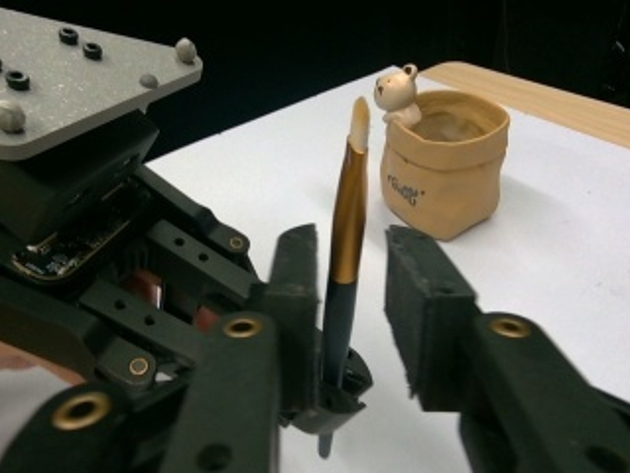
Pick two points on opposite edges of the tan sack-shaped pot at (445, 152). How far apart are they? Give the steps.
Real span ≈ 7.4 cm
Opposite edges: (384, 155), (499, 172)
Apparent span = sqrt((499 - 384)^2 + (172 - 155)^2) = 116 px
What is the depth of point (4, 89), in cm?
10.0
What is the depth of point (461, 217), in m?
0.279
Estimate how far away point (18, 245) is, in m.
0.126
